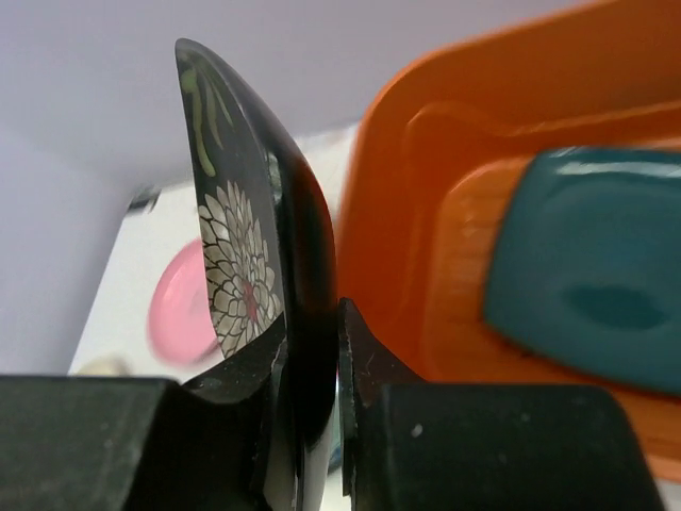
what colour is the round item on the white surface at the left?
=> Pink
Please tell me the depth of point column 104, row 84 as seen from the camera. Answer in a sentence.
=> That's 61.1 cm.
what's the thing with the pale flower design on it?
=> It's a glossy dark plate or shallow dish, seen nearly edge-on.
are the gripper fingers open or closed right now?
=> Closed on an object
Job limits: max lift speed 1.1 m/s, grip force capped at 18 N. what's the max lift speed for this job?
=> The max lift speed is 1.1 m/s.
